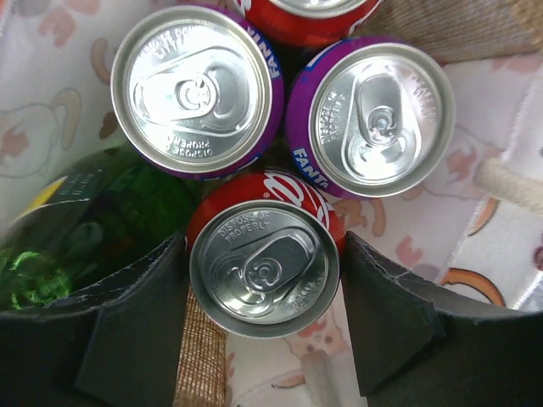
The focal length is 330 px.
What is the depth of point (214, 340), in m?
0.173
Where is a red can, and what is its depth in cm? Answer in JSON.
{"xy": [300, 23], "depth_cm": 11.1}
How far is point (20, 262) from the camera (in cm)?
10.3
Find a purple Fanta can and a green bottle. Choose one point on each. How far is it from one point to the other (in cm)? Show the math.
Purple Fanta can: at (372, 109), depth ≈ 11.5 cm
Green bottle: at (112, 207), depth ≈ 12.0 cm
Offset across the image ≈ 9.9 cm
Depth offset = 12.0 - 11.5 = 0.5 cm
Straight-line distance = sqrt(offset across the image^2 + depth offset^2) = sqrt(9.9^2 + 0.5^2) = 9.9 cm
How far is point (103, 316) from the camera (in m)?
0.064
